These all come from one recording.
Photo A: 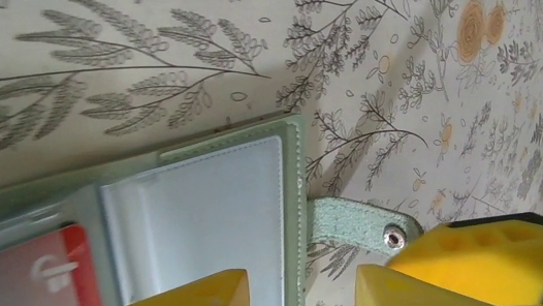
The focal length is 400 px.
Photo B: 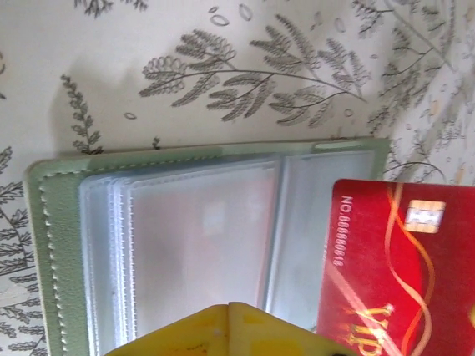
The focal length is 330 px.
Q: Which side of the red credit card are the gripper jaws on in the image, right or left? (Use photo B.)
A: left
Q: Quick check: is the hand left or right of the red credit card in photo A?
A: right
